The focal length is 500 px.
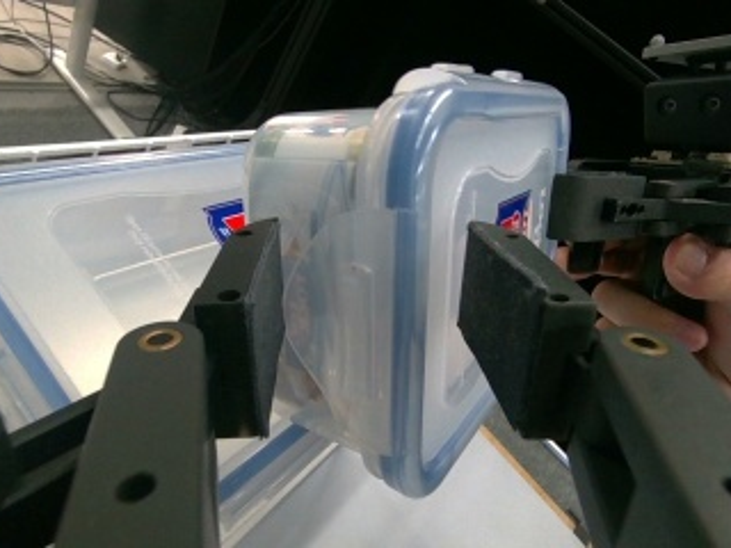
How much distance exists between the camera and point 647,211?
0.609ft

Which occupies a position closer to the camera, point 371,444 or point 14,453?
point 14,453

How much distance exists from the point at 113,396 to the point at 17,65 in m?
2.022

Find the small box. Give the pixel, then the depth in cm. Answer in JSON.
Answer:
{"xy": [462, 172], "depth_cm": 12.4}

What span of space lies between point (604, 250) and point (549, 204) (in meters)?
0.079

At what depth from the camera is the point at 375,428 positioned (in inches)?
5.09

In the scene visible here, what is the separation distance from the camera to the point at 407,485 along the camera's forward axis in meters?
0.132

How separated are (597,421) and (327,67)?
1.465m

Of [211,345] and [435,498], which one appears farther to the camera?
[435,498]

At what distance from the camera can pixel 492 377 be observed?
9.7cm

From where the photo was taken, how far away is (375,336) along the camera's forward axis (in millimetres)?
116

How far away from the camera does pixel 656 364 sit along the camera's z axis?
0.230 feet

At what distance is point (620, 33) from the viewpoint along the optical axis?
0.983 meters

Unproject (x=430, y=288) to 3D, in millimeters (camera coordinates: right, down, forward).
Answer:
(15, 3, 113)

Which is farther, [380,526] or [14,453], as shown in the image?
[380,526]

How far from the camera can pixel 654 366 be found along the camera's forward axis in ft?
0.229

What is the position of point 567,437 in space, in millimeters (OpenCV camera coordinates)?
(34, 27, 84)

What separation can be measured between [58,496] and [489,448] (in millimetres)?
588
